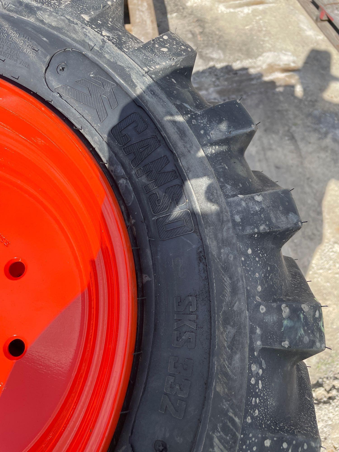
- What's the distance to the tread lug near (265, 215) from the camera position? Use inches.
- Approx. 17.0 in
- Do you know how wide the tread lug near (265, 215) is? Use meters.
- Approx. 0.052 m
